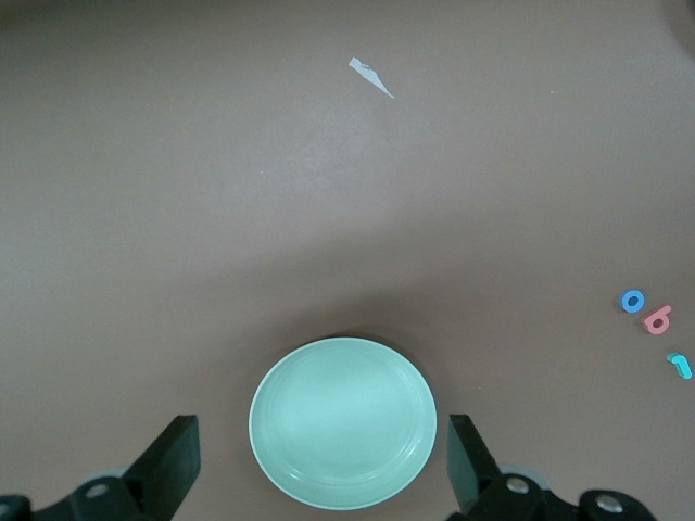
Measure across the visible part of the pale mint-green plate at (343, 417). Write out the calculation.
Real size ≈ 19.7 cm
Edge pixels: (249, 423), (436, 423)
Apparent size = 436 − 249 = 187 px
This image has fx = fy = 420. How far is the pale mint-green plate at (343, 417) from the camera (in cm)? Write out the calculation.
Depth = focal length × real size / apparent size = 420 × 19.7 / 187 = 44.2 cm
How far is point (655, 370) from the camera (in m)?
0.469
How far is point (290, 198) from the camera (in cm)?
42.6
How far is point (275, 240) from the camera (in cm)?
43.2
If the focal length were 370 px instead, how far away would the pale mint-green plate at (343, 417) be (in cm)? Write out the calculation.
Depth = focal length × real size / apparent size = 370 × 19.7 / 187 = 39.0 cm
